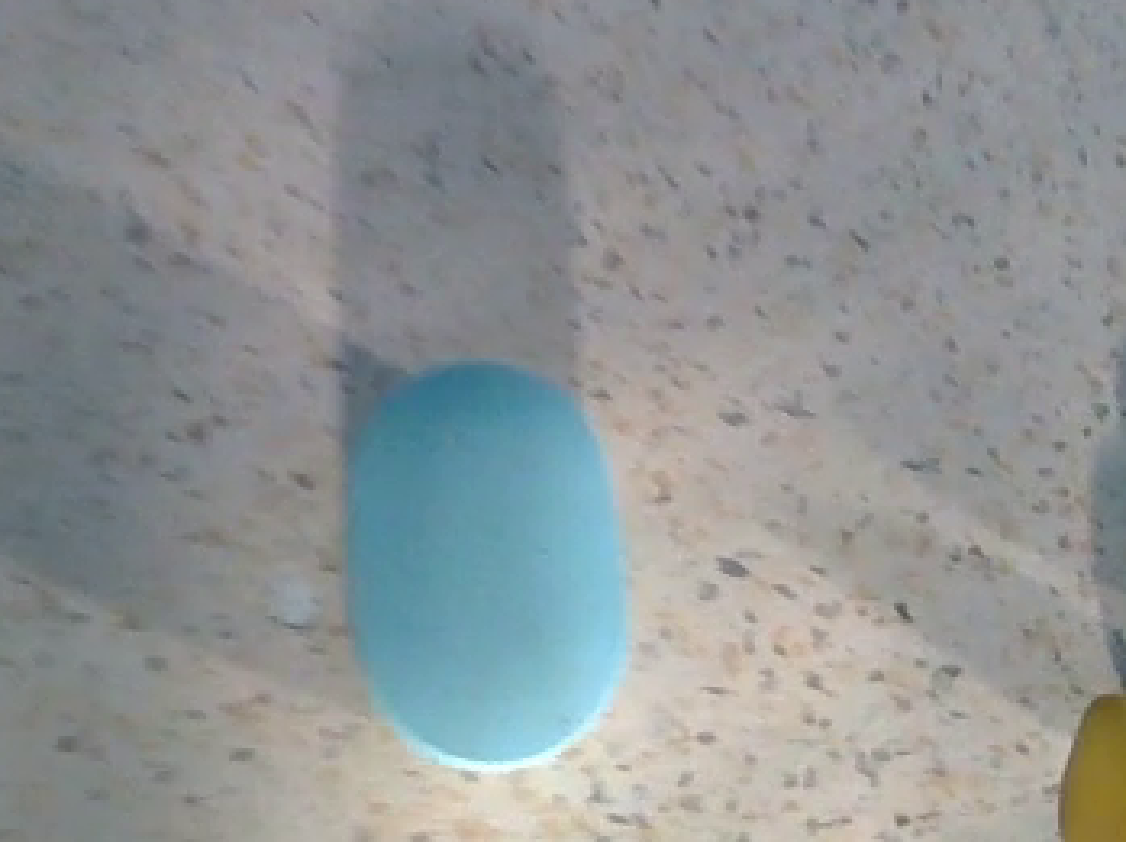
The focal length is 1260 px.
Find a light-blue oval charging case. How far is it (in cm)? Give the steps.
Pixel: (488, 556)
Edges: (488, 366), (488, 769)
Size in the image = 769 - 366 = 403 px
Real size ≈ 5.8 cm
Depth = focal length · real size / size in the image = 1260 · 5.8 / 403 = 18.1 cm
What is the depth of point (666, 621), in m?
0.205
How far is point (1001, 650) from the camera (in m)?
0.208
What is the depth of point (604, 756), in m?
0.196
